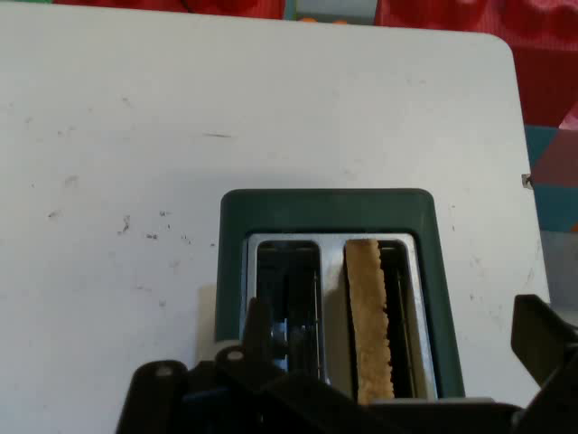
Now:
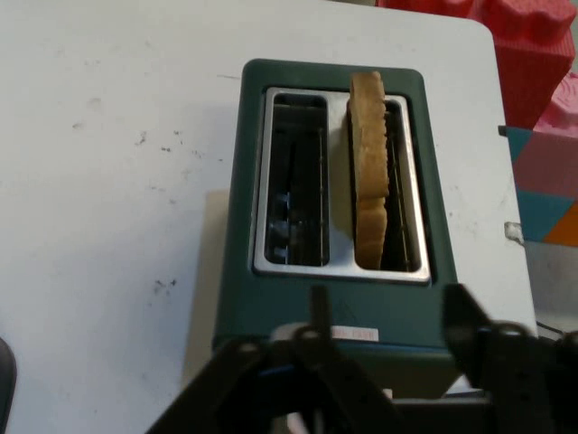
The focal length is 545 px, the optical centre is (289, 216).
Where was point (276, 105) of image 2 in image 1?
[261, 250]
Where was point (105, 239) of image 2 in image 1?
[89, 358]
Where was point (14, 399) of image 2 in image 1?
out of view
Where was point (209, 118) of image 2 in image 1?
[198, 192]
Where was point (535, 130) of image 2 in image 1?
[561, 128]
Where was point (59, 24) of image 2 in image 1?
[27, 83]
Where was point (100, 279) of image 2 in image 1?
[87, 411]
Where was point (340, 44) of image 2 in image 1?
[340, 82]
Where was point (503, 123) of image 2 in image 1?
[528, 171]
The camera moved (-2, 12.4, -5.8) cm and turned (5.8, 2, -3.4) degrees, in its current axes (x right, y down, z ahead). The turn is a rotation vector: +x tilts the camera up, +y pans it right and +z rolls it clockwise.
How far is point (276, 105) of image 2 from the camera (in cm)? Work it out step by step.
In image 1: (261, 250)
Lens distortion: small
Without the rotation = (261, 250) rotated by (-5.8, -2, 3.4) degrees = (238, 304)
Shift in y = 304 - 105 = 199 px
Pixels from centre = 304 - 216 = 88 px
Depth = (focal length * move down - pixels from centre * move ahead) / shift = (545 * 12.4 - 88 * (-5.8)) / 199 = (6758 - (-510.4)) / 199 = 7268.4 / 199 = 36.5 cm
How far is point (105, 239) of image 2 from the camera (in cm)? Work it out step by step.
In image 1: (89, 358)
Lens distortion: small
Without the rotation = (89, 358) rotated by (-5.8, -2, 3.4) degrees = (50, 408)
Shift in y = 408 - 239 = 169 px
Pixels from centre = 408 - 216 = 192 px
Depth = (focal length * move down - pixels from centre * move ahead) / shift = (545 * 12.4 - 192 * (-5.8)) / 169 = (6758 - (-1113.6)) / 169 = 7871.6 / 169 = 46.6 cm
